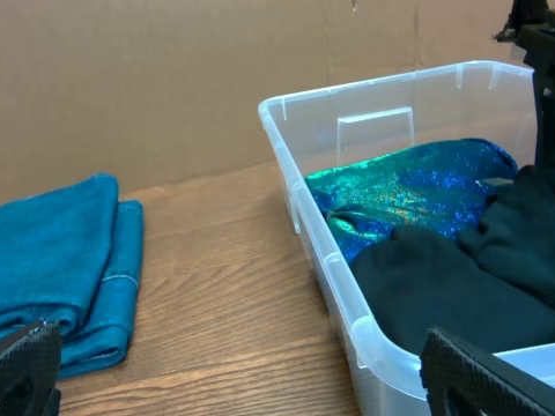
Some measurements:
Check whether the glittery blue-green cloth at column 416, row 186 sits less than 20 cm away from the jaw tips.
Nope
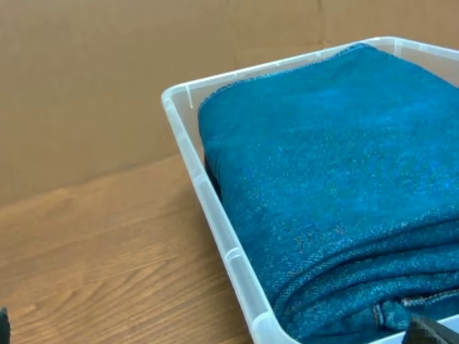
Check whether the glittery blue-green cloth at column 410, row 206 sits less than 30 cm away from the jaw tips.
Yep
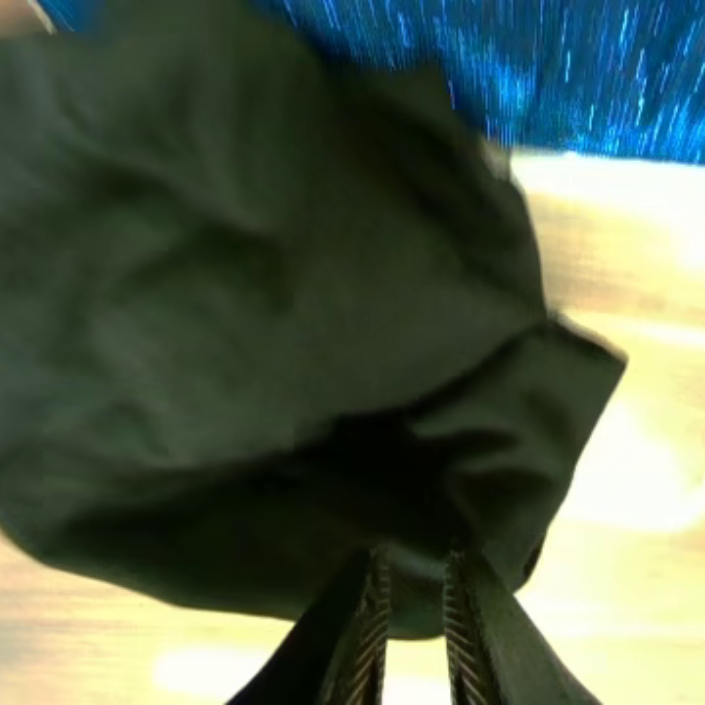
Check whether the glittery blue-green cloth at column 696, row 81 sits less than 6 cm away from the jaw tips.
Nope
